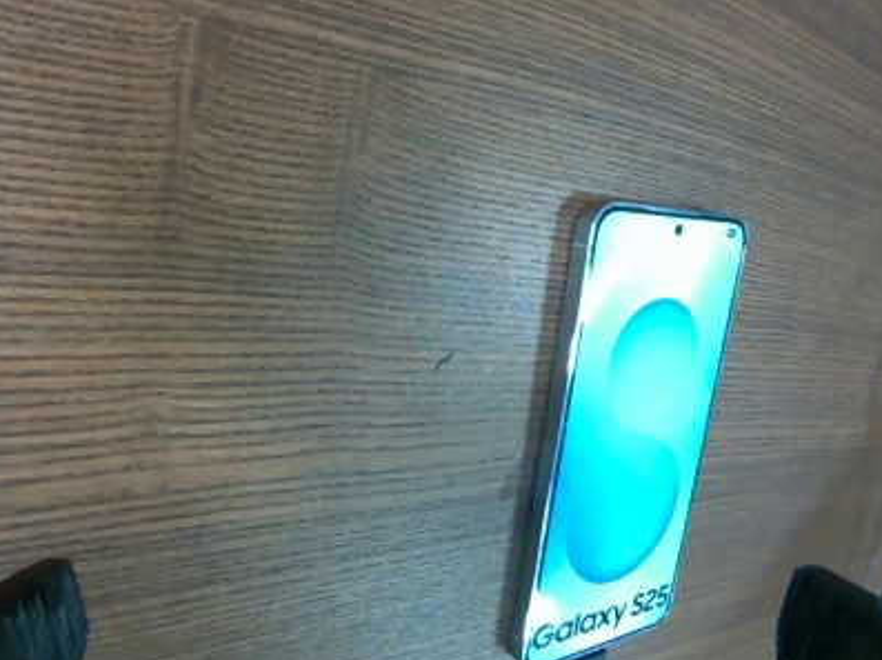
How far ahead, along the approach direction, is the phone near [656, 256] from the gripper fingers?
12.6 centimeters
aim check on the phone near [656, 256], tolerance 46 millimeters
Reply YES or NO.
NO
